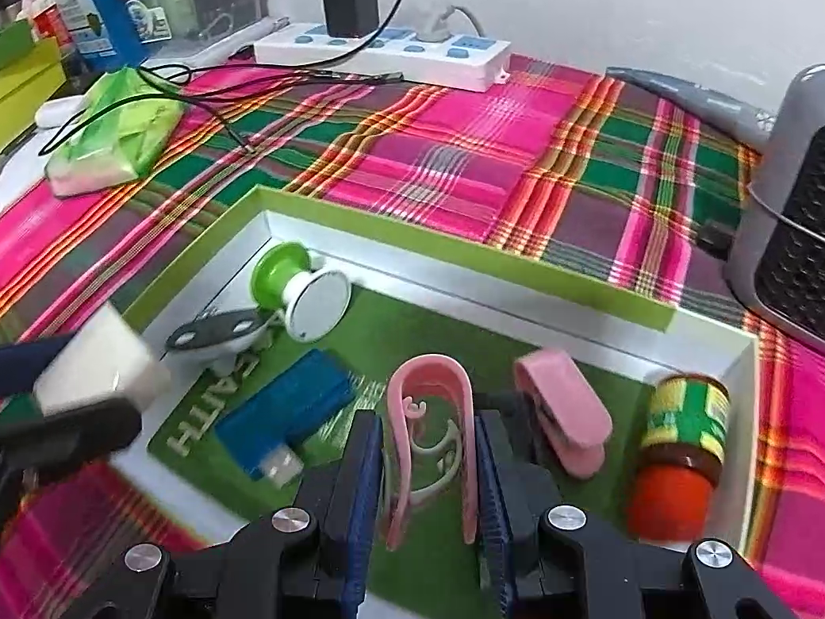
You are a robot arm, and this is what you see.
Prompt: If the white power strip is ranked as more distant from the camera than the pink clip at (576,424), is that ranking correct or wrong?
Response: correct

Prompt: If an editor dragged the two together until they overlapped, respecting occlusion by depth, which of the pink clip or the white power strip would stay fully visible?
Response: the pink clip

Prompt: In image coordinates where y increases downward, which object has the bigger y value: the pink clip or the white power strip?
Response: the pink clip

